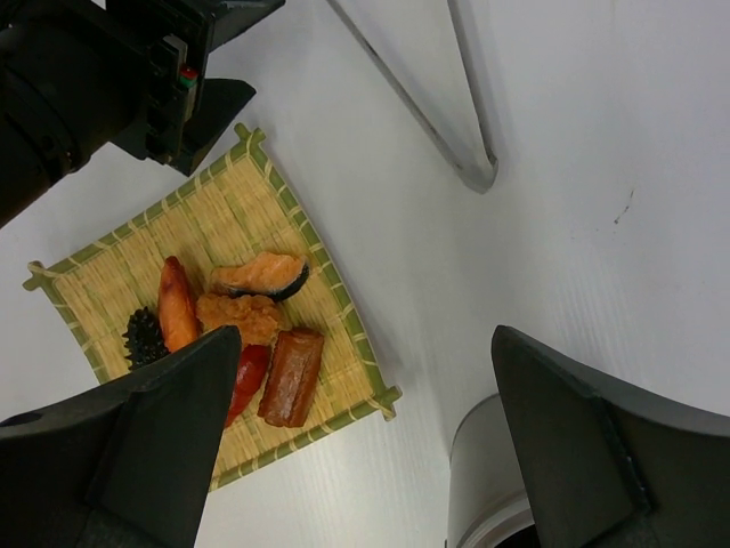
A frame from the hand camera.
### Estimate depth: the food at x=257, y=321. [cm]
Approximately 29.2 centimeters.

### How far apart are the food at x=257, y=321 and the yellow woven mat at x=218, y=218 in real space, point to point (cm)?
9.1 centimeters

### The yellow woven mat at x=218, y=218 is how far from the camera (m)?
It's about 0.331 meters away.

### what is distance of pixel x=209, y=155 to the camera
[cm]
Approximately 33.4 centimeters.

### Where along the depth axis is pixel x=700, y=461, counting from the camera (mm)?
About 57 millimeters from the camera.

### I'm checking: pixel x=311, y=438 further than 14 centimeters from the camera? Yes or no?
Yes.

